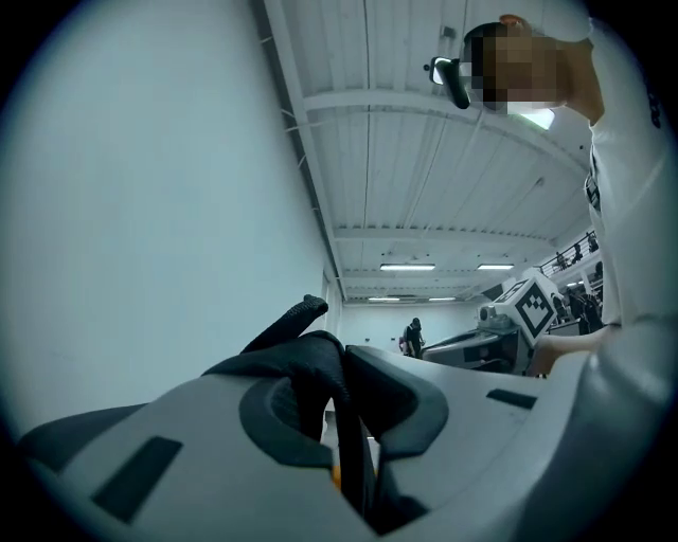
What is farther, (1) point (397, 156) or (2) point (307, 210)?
(2) point (307, 210)

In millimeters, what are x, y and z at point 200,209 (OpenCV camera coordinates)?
(-554, -244, 504)

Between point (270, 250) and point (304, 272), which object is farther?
point (304, 272)

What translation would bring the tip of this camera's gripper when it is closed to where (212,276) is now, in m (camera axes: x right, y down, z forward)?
(-0.555, -0.023, 0.480)

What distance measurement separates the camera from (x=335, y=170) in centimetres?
182.5

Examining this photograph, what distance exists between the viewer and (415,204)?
2.246 metres

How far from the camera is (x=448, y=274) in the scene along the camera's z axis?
14.765 ft

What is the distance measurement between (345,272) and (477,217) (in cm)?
350.4

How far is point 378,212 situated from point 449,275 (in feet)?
12.031

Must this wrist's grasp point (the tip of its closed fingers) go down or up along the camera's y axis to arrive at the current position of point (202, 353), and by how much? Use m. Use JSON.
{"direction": "down", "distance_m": 0.287}

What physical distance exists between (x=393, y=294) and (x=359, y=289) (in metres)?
1.203

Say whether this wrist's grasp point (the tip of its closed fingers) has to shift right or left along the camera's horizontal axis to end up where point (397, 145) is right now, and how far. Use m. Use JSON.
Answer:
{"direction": "right", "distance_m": 0.634}

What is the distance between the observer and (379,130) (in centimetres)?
131.2

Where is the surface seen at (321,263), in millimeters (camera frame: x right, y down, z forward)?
(-318, -123, 2904)

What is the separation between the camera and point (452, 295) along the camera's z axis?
525.1cm

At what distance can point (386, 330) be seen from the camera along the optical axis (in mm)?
5683

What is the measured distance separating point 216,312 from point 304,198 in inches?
64.84

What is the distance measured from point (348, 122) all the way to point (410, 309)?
6103 millimetres

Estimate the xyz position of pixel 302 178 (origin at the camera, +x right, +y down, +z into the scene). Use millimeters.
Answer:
(-435, -1093, 1741)

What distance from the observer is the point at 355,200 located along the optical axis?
2.288 m

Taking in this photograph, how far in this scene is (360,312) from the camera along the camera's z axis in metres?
5.894

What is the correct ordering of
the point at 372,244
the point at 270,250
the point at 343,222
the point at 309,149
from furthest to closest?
the point at 372,244 > the point at 343,222 > the point at 309,149 > the point at 270,250

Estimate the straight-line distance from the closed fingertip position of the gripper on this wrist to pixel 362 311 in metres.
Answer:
6.051

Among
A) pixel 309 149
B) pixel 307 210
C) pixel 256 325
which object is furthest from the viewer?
pixel 307 210

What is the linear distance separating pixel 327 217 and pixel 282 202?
1.147 meters

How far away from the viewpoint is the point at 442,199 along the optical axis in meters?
2.075
